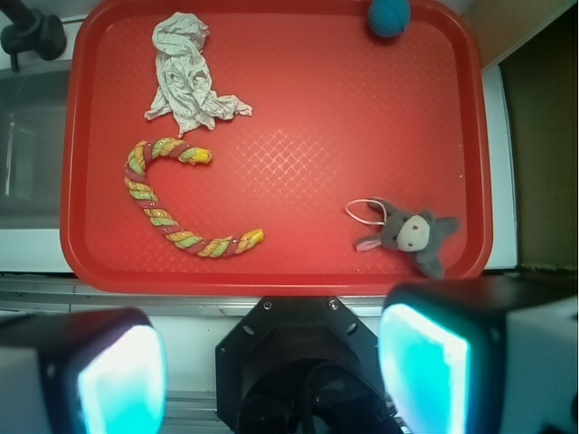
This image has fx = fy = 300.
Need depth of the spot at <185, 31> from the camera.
25.9 centimetres.
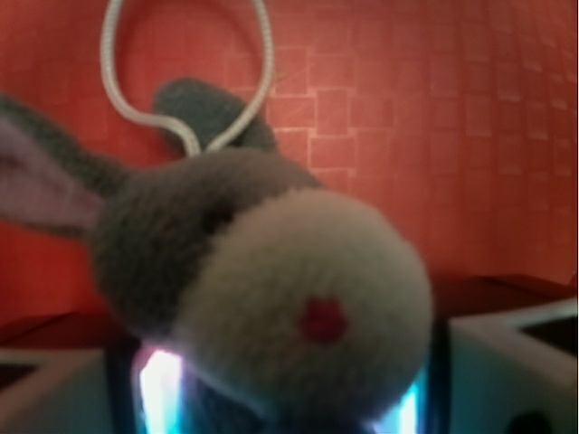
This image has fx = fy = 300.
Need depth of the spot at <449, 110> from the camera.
6.2 centimetres.
